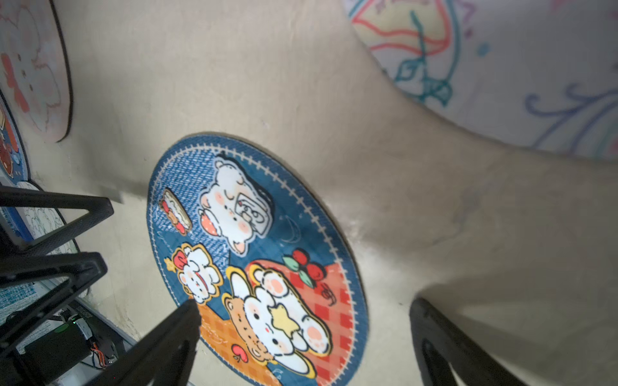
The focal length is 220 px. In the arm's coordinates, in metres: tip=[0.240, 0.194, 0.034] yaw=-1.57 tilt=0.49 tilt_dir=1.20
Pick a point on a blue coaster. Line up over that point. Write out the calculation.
Blue coaster: pixel (249, 250)
Where the gripper would land: (326, 282)
Error right in the image ≈ -0.052 m
Error up in the image ≈ 0.003 m
Image right, in the arm's axes = (cos(yaw), sin(yaw)) = (cos(-1.57), sin(-1.57)) = (0.001, -1.000)
Image up, in the arm's axes = (-sin(yaw), cos(yaw)) = (1.000, 0.001)
Move = error right · image right + error up · image up = -0.052 · (0.001, -1.000) + 0.003 · (1.000, 0.001) = (0.003, 0.052) m
Target = tip + move = (0.240, 0.194) + (0.003, 0.052) = (0.243, 0.246) m
Length of the move = √(0.003² + 0.052²) = 0.052 m
Already lined up (within 0.02 m)? 0.052 ≥ 0.02, so no
